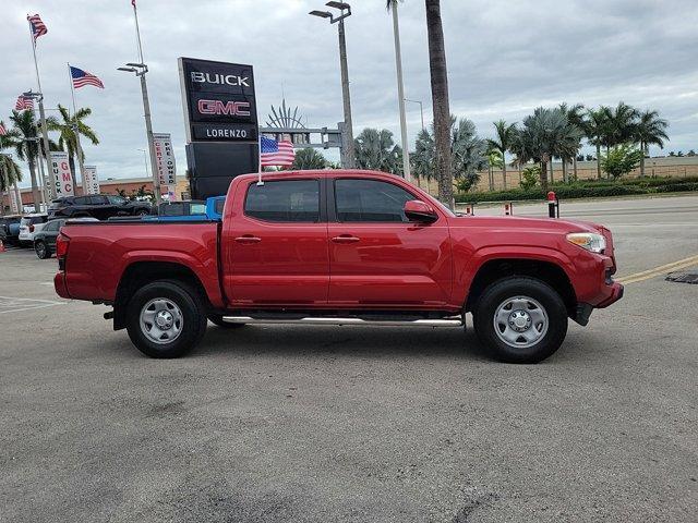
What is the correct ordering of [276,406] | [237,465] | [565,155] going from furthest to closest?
[565,155] → [276,406] → [237,465]

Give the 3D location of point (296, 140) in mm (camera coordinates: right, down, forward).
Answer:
(-2759, -6344, 31547)

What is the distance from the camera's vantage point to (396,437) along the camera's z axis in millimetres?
4070

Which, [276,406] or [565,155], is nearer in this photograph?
[276,406]

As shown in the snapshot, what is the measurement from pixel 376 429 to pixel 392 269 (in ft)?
6.33

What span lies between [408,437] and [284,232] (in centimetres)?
260

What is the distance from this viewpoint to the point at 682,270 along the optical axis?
10.6 meters

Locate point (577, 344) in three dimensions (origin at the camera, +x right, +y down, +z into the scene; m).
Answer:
(2.42, 0.88, 6.40)

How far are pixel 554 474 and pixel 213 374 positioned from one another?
334cm

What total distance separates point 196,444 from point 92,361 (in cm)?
286

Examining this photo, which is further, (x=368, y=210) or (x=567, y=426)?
(x=368, y=210)

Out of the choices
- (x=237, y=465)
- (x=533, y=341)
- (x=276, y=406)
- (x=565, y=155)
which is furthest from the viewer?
(x=565, y=155)

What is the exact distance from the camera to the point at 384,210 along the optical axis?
593 centimetres

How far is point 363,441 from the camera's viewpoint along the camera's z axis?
4008 millimetres

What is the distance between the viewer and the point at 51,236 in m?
21.2

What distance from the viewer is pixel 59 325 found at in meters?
8.53

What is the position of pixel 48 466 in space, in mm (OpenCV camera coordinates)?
(-1887, 1291, 3797)

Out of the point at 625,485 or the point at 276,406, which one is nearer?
the point at 625,485

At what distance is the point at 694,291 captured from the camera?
879 centimetres

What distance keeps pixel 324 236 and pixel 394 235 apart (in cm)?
68

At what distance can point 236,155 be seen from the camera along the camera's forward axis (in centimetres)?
2191

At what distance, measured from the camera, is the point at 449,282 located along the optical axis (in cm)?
571

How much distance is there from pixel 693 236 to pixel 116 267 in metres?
14.2
